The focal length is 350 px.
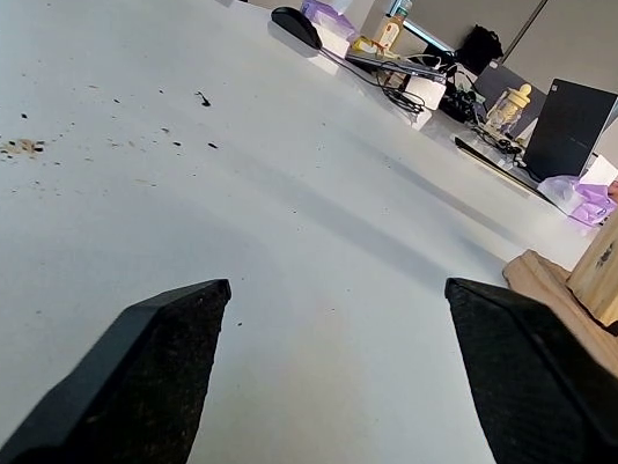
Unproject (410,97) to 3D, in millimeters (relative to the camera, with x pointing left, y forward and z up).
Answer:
(-216, 766, 283)

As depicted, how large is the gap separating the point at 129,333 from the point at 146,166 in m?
0.133

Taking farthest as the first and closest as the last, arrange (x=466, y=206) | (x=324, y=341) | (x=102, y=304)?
(x=466, y=206), (x=324, y=341), (x=102, y=304)

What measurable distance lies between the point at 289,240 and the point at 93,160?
9.4cm

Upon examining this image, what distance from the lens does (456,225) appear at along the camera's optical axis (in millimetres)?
322

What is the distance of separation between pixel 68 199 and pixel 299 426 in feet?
0.394

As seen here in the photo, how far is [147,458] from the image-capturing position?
0.060 m

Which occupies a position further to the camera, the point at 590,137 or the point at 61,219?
the point at 590,137

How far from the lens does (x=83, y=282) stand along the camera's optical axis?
0.117 m

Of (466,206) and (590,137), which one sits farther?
(590,137)

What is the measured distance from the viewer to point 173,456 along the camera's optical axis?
0.067 meters

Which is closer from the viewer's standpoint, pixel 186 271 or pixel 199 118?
pixel 186 271

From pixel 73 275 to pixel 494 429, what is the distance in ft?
0.421

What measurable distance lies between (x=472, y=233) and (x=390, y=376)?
22.7cm

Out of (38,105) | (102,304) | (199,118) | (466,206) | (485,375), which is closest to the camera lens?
(485,375)

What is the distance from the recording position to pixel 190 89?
0.883ft

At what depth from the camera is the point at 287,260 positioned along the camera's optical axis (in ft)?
0.559

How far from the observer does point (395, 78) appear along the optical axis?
0.777 m

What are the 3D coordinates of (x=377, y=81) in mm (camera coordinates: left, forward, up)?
(-152, 798, 327)

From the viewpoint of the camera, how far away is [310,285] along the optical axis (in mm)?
164

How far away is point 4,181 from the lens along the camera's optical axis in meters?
0.135

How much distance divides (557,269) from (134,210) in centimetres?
30.1

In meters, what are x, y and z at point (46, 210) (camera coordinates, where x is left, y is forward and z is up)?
(0.094, 0.133, 0.007)
